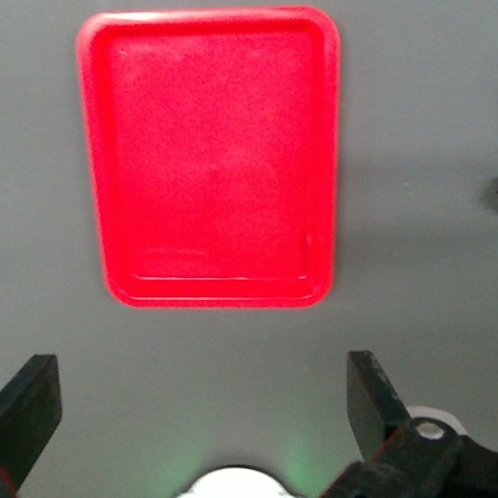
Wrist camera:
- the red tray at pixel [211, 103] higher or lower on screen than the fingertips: higher
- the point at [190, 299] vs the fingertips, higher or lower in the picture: higher
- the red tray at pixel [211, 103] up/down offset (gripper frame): 13 centimeters up
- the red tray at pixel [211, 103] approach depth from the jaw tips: 39 centimeters
